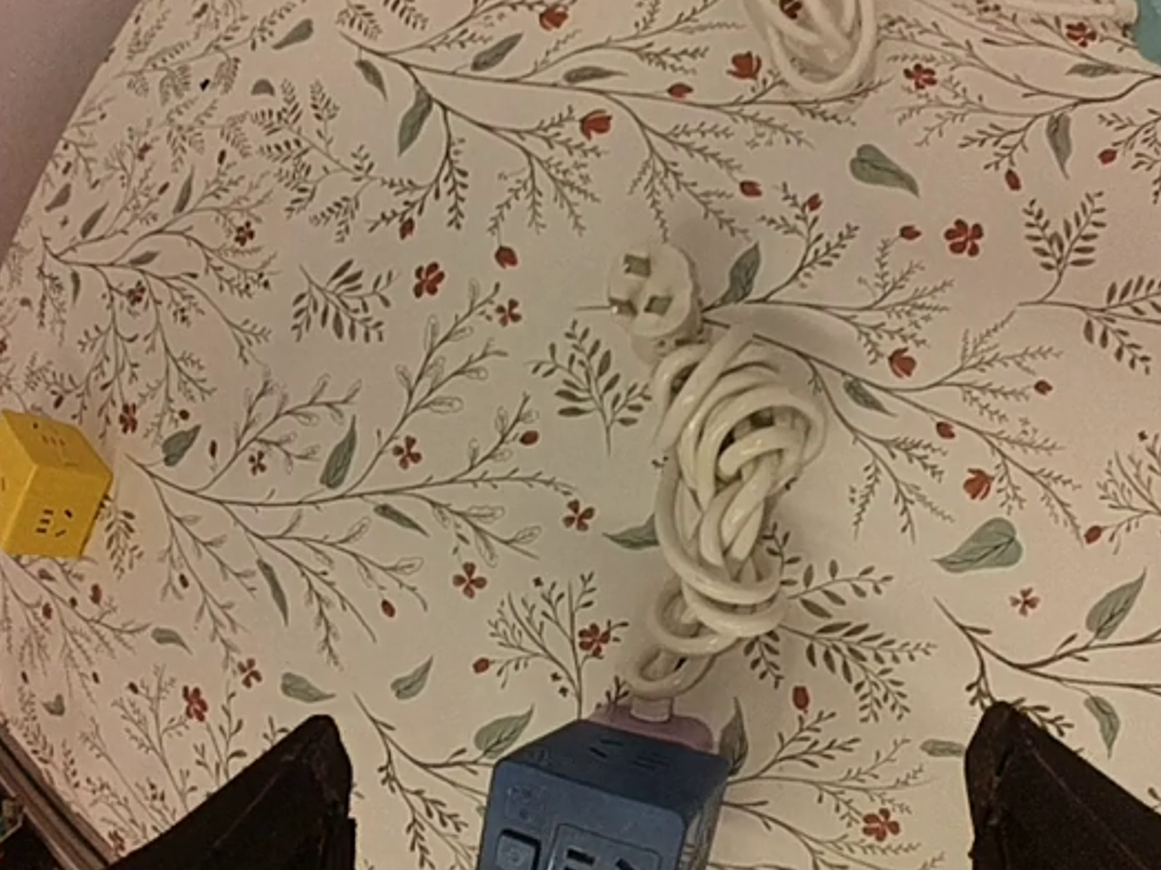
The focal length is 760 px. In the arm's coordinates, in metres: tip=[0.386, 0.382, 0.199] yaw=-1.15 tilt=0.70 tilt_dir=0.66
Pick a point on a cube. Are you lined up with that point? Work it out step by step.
Cube: pixel (41, 482)
Spot straight below the gripper: (749, 642)
Offset right in the picture ≈ -0.356 m
Offset up in the picture ≈ 0.055 m
Picture right, in the arm's axes = (cos(yaw), sin(yaw)) = (cos(-1.15), sin(-1.15)) = (0.408, -0.913)
Picture up, in the arm's axes = (-sin(yaw), cos(yaw)) = (0.913, 0.408)
Move = offset right * picture right + offset up * picture up = -0.356 * (0.408, -0.913) + 0.055 * (0.913, 0.408) = (-0.095, 0.347) m
New position = tip + move = (0.386, 0.382) + (-0.095, 0.347) = (0.291, 0.729) m
Distance to move = sqrt((-0.095)^2 + 0.347^2) = 0.360 m
Lined up (within 0.02 m)? 0.360 >= 0.02, so no
